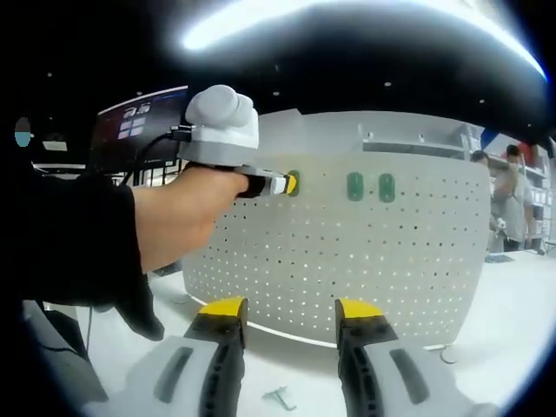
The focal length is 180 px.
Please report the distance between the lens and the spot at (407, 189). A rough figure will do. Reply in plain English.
Estimated at 239mm.
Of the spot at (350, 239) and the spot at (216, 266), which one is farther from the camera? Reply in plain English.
The spot at (216, 266) sits farther back.
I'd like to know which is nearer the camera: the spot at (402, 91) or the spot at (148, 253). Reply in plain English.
It's the spot at (148, 253).
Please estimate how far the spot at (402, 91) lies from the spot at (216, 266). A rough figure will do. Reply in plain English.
I'd say 2922mm.
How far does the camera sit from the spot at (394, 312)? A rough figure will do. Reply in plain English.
Estimated at 249mm.
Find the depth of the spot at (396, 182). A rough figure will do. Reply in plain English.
Around 245mm.
